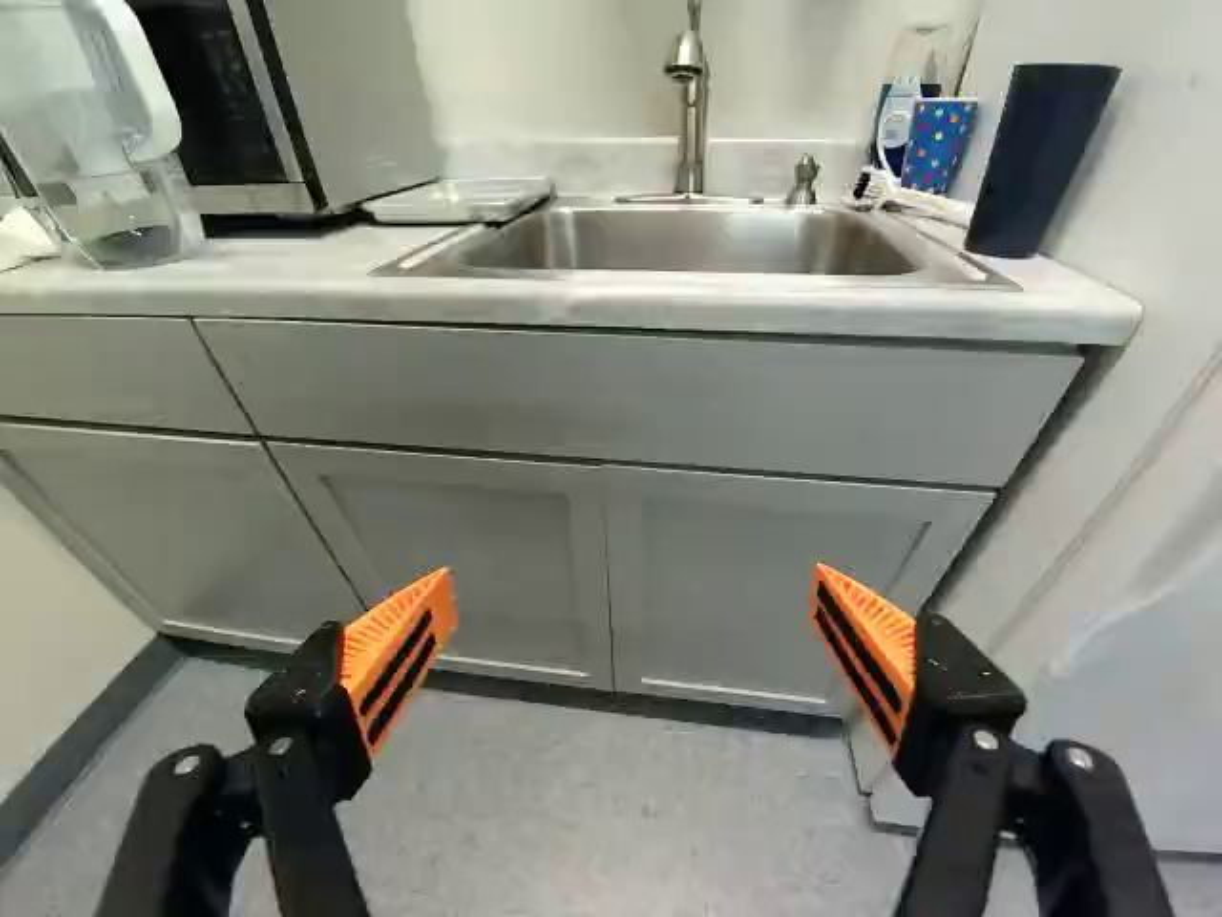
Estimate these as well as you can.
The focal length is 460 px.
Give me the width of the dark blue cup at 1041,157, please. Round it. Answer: 0.08 m
